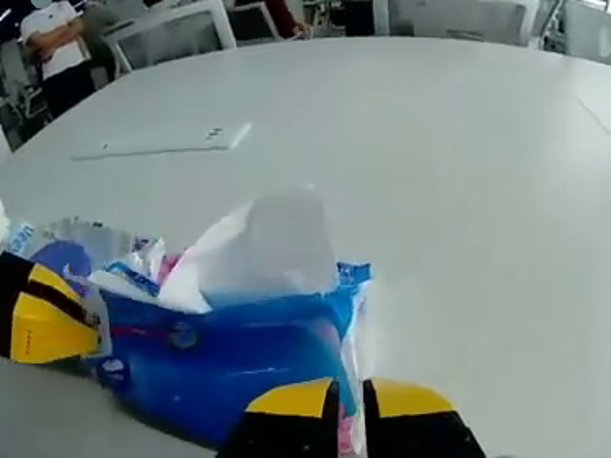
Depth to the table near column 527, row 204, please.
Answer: That's 23.7cm.
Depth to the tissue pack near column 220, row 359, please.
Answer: That's 13.2cm.
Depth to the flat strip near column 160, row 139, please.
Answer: That's 43.2cm.
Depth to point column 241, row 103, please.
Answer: That's 48.4cm.
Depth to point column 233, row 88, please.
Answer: That's 55.4cm.
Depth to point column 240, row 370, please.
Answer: That's 12.9cm.
